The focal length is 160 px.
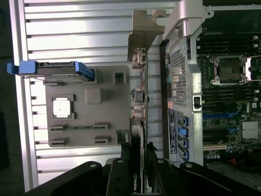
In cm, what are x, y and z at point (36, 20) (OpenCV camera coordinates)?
(-24.5, -20.6, 41.5)

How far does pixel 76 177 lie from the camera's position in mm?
86

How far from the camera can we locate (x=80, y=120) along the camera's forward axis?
418mm

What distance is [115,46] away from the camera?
0.42 metres

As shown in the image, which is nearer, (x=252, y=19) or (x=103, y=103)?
(x=252, y=19)

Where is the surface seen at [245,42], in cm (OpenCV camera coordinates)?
(29.7, -14.8, 41.0)

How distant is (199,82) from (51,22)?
395 mm

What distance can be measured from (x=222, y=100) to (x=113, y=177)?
0.42 meters

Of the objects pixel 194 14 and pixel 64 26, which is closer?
pixel 194 14

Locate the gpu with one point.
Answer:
(140, 101)

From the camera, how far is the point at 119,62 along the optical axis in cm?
42.4

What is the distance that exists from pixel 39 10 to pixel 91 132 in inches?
13.58

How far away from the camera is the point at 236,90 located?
417 millimetres

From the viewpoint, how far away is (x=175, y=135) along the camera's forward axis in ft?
1.37

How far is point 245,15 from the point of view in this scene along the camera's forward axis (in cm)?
28.6

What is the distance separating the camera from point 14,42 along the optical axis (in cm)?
41.1

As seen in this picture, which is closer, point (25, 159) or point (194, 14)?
point (194, 14)

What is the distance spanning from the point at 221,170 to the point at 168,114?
0.18m
